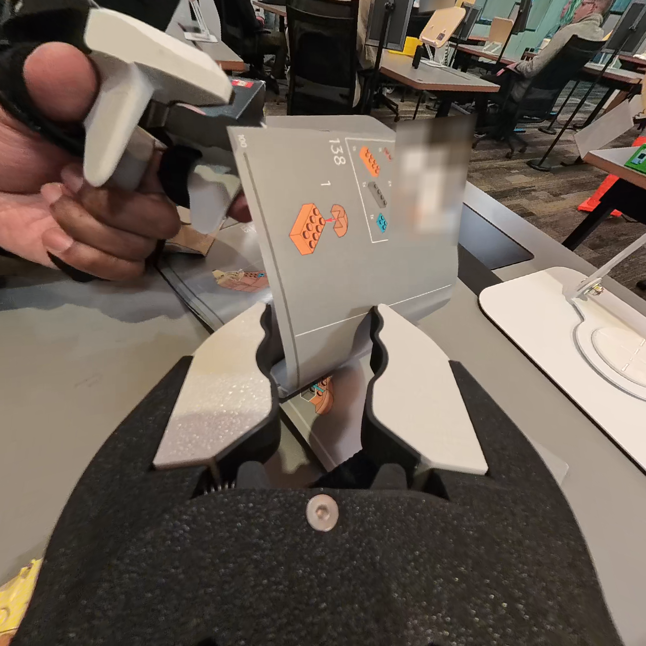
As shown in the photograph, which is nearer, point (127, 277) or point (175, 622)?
point (175, 622)

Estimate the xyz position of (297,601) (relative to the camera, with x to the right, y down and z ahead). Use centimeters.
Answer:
(-0.4, 4.1, 4.0)

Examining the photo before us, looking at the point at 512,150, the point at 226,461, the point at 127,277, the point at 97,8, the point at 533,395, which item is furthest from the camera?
the point at 512,150

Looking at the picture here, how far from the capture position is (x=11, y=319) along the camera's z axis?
20.6cm

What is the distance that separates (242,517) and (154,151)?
19.6cm

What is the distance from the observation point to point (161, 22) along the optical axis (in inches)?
6.74

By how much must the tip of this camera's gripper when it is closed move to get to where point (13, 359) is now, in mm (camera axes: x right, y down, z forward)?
(-213, 33, 43)

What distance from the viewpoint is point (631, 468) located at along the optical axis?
18.6 centimetres

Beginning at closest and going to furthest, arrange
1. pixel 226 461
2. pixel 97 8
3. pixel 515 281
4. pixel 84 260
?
pixel 226 461 → pixel 97 8 → pixel 84 260 → pixel 515 281

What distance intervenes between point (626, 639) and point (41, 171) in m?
0.387

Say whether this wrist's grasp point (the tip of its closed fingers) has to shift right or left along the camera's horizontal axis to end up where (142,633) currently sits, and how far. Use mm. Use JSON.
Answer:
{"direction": "left", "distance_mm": 24}

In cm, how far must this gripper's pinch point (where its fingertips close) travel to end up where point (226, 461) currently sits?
9.3

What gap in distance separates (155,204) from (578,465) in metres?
0.322

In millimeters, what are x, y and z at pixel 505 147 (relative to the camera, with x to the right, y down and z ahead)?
(2212, -2119, 3279)

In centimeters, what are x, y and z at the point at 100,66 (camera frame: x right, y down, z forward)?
(-8.3, -9.6, 10.2)

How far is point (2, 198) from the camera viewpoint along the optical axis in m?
0.152

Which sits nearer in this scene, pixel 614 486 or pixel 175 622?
pixel 175 622

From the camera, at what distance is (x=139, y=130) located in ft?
0.511

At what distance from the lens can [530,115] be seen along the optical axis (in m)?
2.878

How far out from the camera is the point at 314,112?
1.908 metres

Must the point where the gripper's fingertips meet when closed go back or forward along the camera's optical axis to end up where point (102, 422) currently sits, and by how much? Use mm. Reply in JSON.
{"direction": "forward", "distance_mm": 25}

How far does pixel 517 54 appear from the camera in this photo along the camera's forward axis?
3.638 metres

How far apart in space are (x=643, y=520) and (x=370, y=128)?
2.243 feet

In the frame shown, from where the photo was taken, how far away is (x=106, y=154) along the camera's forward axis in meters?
0.104

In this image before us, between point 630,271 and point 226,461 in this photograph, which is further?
point 630,271

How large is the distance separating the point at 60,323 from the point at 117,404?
0.303 feet

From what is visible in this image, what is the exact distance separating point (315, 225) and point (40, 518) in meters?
0.201
